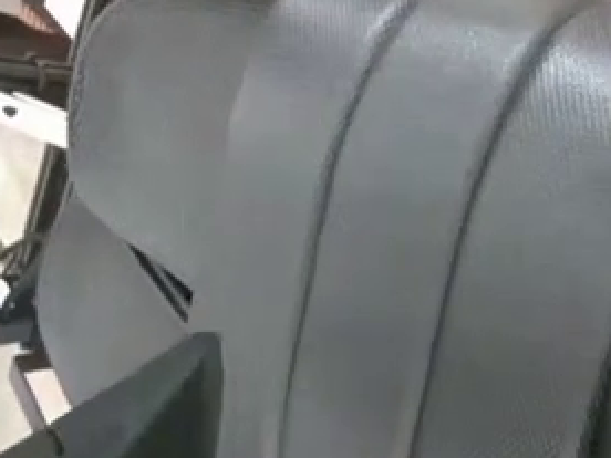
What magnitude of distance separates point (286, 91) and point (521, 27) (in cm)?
4.3

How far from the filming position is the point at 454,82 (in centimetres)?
11.1

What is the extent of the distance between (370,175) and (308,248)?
1.8 cm

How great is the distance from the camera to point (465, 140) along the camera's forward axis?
109 mm

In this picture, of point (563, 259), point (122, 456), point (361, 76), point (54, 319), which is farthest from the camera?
point (54, 319)

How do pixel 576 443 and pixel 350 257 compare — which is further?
pixel 350 257

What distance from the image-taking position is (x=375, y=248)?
11.8 centimetres

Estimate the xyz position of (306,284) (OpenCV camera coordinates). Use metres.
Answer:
(0.000, 0.010, 0.128)

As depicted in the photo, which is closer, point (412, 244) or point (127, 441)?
point (127, 441)

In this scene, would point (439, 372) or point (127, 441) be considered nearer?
point (127, 441)

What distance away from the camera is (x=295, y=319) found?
0.130 m

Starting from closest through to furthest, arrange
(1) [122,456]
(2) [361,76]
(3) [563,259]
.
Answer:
(1) [122,456]
(3) [563,259]
(2) [361,76]

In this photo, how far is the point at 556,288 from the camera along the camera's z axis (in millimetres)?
101

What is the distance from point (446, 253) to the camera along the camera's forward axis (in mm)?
111

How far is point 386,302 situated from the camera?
0.386 feet

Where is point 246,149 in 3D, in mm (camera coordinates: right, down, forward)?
(-11, -15, 136)

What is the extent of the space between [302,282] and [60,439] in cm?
6.1

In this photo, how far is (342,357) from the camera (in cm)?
12.4

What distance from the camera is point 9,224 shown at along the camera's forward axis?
3.020 meters

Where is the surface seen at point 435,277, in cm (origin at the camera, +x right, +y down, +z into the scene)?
(2.0, 0.8, 11.2)

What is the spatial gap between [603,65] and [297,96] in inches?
2.05

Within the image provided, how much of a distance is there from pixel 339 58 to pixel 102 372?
174mm
